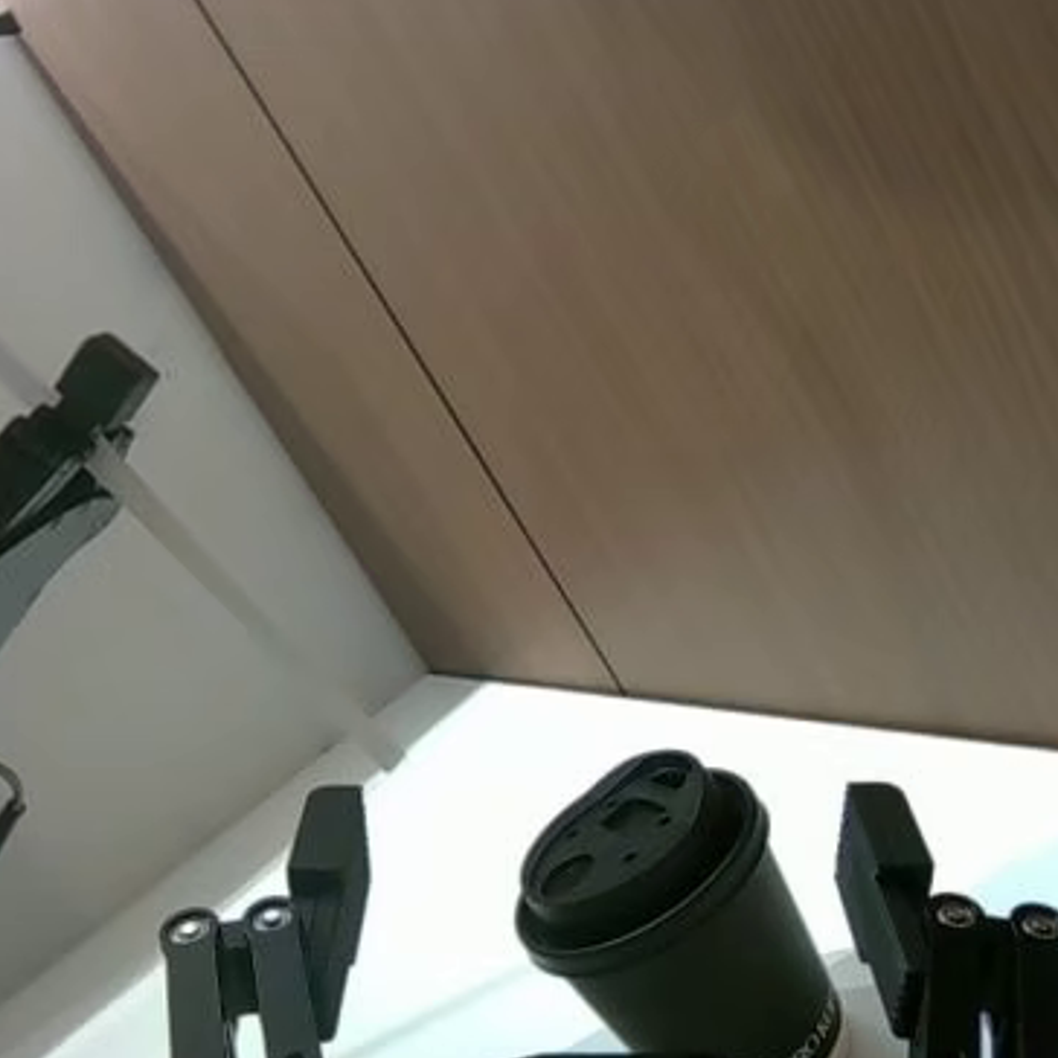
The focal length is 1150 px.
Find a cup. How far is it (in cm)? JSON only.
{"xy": [687, 902], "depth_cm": 33.6}
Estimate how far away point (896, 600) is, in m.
0.49
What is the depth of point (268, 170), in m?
0.69
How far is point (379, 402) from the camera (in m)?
0.77
